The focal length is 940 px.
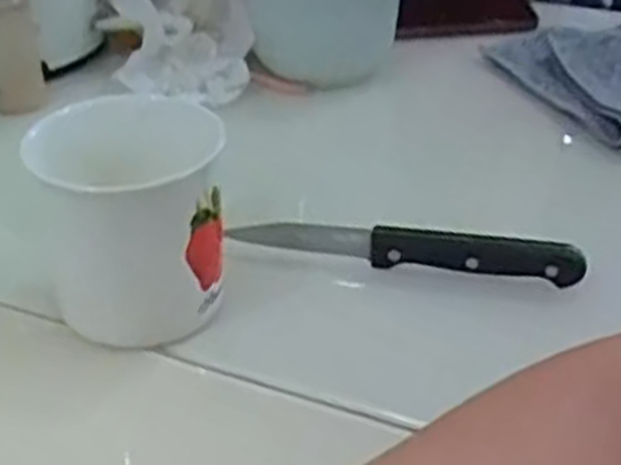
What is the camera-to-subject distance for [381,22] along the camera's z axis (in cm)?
68.2

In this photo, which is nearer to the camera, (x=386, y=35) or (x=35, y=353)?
(x=35, y=353)

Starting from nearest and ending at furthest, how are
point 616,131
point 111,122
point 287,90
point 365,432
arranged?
1. point 365,432
2. point 111,122
3. point 616,131
4. point 287,90

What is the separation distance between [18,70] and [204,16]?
0.147 metres

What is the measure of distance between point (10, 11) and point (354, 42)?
0.823 ft

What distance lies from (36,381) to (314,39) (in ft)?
1.280

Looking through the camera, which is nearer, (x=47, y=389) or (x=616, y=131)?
(x=47, y=389)

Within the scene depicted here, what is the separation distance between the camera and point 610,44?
625 mm

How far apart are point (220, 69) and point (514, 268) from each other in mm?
276

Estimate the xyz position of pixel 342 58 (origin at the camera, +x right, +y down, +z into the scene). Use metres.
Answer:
(0.025, -0.134, 0.730)

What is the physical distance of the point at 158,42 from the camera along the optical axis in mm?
655

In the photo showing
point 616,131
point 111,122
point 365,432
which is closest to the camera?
point 365,432

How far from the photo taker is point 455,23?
69.6cm

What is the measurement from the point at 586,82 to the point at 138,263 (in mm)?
317

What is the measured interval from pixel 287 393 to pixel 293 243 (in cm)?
9.5

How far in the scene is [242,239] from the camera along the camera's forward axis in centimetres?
46.3

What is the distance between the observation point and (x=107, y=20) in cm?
67.6

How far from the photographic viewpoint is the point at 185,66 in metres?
0.659

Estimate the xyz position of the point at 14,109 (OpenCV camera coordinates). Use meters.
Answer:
(-0.197, -0.082, 0.619)

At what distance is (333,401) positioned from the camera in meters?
0.387

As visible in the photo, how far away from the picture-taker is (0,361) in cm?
43.9

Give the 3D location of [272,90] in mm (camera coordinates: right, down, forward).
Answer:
(-26, -98, 649)

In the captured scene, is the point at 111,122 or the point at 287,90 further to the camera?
the point at 287,90
